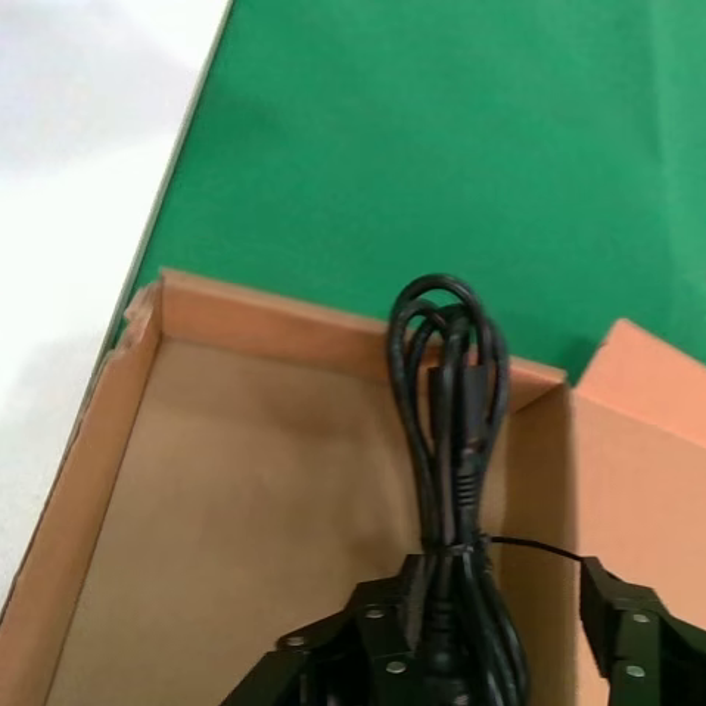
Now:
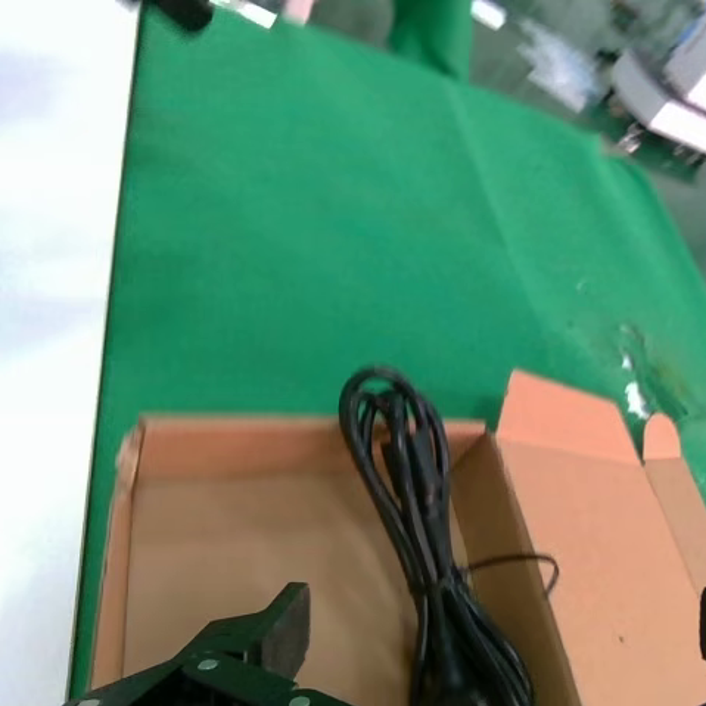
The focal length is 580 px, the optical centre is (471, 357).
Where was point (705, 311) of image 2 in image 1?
out of view
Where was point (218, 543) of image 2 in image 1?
[233, 426]
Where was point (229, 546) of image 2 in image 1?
[244, 432]
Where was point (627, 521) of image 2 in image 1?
[705, 528]
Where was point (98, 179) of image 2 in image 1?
out of view
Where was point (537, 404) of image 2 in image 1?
[637, 365]
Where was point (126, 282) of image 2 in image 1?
[209, 112]
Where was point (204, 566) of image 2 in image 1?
[211, 447]
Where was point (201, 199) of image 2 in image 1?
[317, 34]
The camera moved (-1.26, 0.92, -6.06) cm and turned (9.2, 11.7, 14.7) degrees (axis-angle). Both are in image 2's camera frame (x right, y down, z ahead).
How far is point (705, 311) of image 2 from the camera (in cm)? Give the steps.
Same point in image 1: out of view, so can't triangulate
Estimated depth ≈ 64.1 cm
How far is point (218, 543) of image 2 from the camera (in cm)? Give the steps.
Same point in image 1: (233, 426)
Lens distortion: small
Corrected for the turn = (233, 426) rotated by (-9.2, -11.7, -14.7) degrees = (110, 622)
Disparity in x = 110 - 218 = -108 px
Pixels from centre = 110 - 471 = -361 px
Depth = (focal length × move right - pixels from centre × move ahead) / disparity = (580 × (-1.26) - (-361) × (-6.06)) / (-108) = (-730.8 - 2187.66) / (-108) = -2918.46 / (-108) = 27.0 cm
